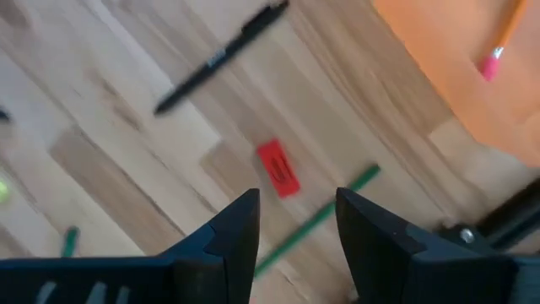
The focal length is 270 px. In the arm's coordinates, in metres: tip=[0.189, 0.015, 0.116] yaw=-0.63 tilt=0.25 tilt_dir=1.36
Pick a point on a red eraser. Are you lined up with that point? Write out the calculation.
Red eraser: at (278, 167)
Spot straight below the gripper: (303, 154)
Gap right in the image ≈ -0.020 m
Gap up in the image ≈ -0.011 m
Image right, in the arm's axes = (cos(yaw), sin(yaw)) = (cos(-0.63), sin(-0.63)) = (0.808, -0.589)
Image up, in the arm's axes = (-sin(yaw), cos(yaw)) = (0.589, 0.808)
Move = gap right × image right + gap up × image up = -0.020 × (0.808, -0.589) + (-0.011) × (0.589, 0.808) = (-0.023, 0.003) m
Goal = tip + move = (0.189, 0.015) + (-0.023, 0.003) = (0.166, 0.018) m
Distance to move = √((-0.023)² + 0.003²) = 0.023 m
Lined up (within 0.02 m)? 0.023 ≥ 0.02, so no
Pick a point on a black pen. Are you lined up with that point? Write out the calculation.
Black pen: at (221, 57)
Spot straight below the gripper: (303, 154)
Gap right in the image ≈ -0.070 m
Gap up in the image ≈ 0.082 m
Image right, in the arm's axes = (cos(yaw), sin(yaw)) = (cos(-0.63), sin(-0.63)) = (0.808, -0.589)
Image up, in the arm's axes = (-sin(yaw), cos(yaw)) = (0.589, 0.808)
Move = gap right × image right + gap up × image up = -0.070 × (0.808, -0.589) + 0.082 × (0.589, 0.808) = (-0.008, 0.107) m
Goal = tip + move = (0.189, 0.015) + (-0.008, 0.107) = (0.181, 0.122) m
Distance to move = √((-0.008)² + 0.107²) = 0.107 m
Lined up (within 0.02 m)? 0.107 ≥ 0.02, so no
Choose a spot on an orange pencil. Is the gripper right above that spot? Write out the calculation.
Orange pencil: at (498, 38)
Spot straight below the gripper: (303, 154)
Gap right in the image ≈ 0.154 m
Gap up in the image ≈ 0.096 m
Image right, in the arm's axes = (cos(yaw), sin(yaw)) = (cos(-0.63), sin(-0.63)) = (0.808, -0.589)
Image up, in the arm's axes = (-sin(yaw), cos(yaw)) = (0.589, 0.808)
Move = gap right × image right + gap up × image up = 0.154 × (0.808, -0.589) + 0.096 × (0.589, 0.808) = (0.181, -0.013) m
Goal = tip + move = (0.189, 0.015) + (0.181, -0.013) = (0.370, 0.002) m
Distance to move = √(0.181² + (-0.013)²) = 0.181 m
Lined up (within 0.02 m)? 0.181 ≥ 0.02, so no
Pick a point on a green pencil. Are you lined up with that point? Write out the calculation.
Green pencil: at (316, 221)
Spot straight below the gripper: (303, 154)
Gap right in the image ≈ 0.013 m
Gap up in the image ≈ -0.061 m
Image right, in the arm's axes = (cos(yaw), sin(yaw)) = (cos(-0.63), sin(-0.63)) = (0.808, -0.589)
Image up, in the arm's axes = (-sin(yaw), cos(yaw)) = (0.589, 0.808)
Move = gap right × image right + gap up × image up = 0.013 × (0.808, -0.589) + (-0.061) × (0.589, 0.808) = (-0.025, -0.057) m
Goal = tip + move = (0.189, 0.015) + (-0.025, -0.057) = (0.164, -0.042) m
Distance to move = √((-0.025)² + (-0.057)²) = 0.062 m
Lined up (within 0.02 m)? 0.062 ≥ 0.02, so no
